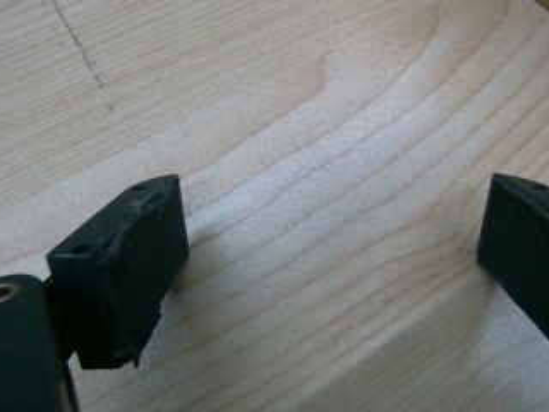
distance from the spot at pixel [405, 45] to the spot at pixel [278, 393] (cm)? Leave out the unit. 11.9
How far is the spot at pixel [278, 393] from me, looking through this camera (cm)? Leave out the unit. 8.7
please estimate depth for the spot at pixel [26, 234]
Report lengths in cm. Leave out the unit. 10.8
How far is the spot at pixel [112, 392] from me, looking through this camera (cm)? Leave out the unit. 9.0
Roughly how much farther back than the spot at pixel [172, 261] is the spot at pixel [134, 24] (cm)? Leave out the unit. 5.4
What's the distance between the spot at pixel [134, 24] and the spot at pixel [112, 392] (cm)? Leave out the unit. 12.1
